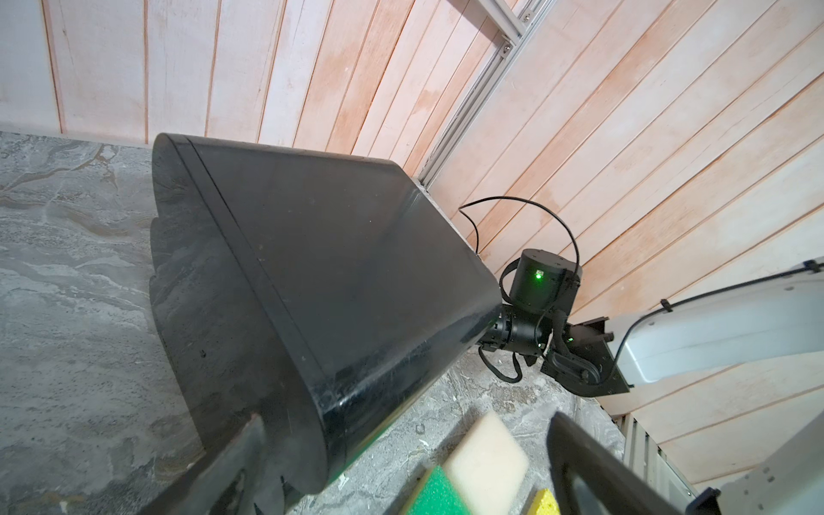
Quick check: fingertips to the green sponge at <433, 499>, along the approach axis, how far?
About 0.085 m
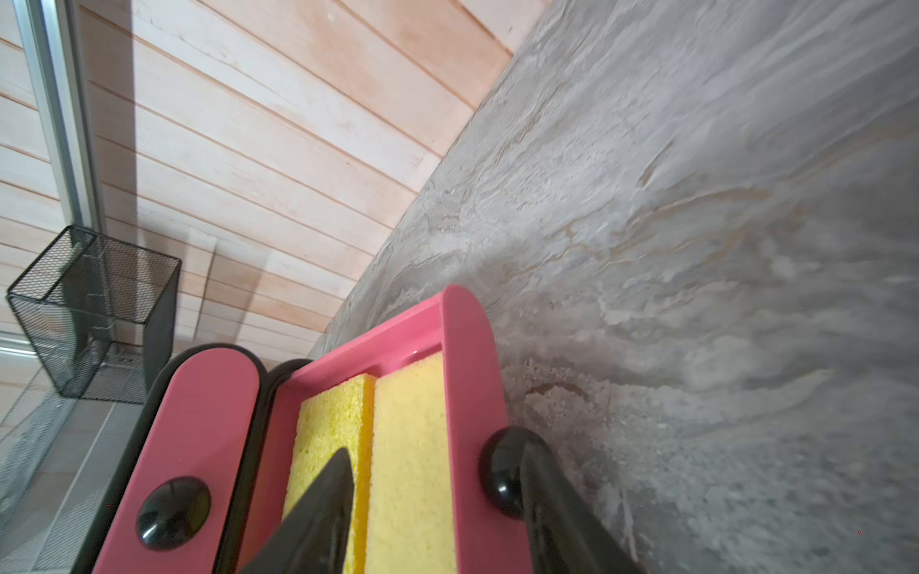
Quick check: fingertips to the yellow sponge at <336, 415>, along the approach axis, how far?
About 0.087 m
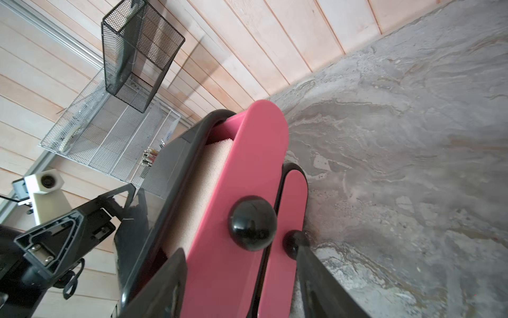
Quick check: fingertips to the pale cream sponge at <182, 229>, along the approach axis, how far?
About 0.039 m
